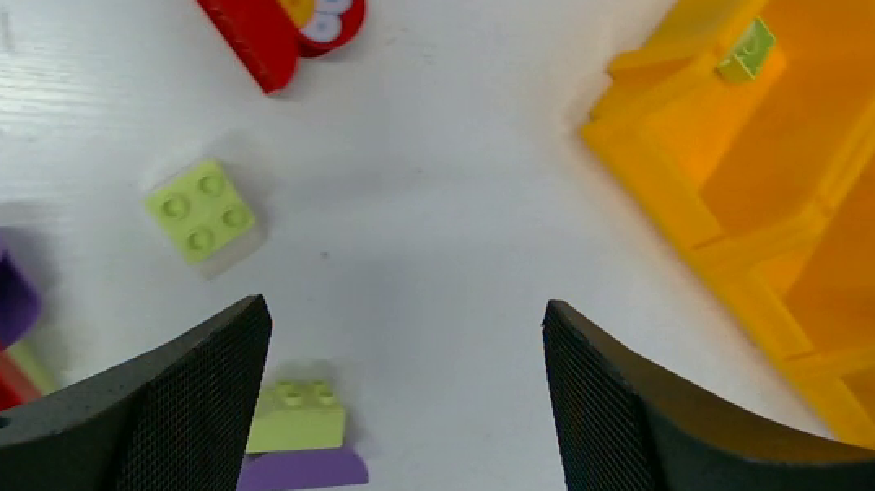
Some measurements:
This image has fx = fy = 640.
Prompt: From the wrist camera's view, which side of the square yellow-green brick at 204,210 faces away from the gripper: left or right?
Response: left

Prompt: In a 1x2 grid whose cells are indexed by increasing x, which cell contains the square yellow-green brick at 204,210, column 1 or column 0?
Response: column 0

Prompt: Which side should I shove the purple plate at 304,469 from, left or right, so it slides out of the frame across the more distant side edge?
Response: left

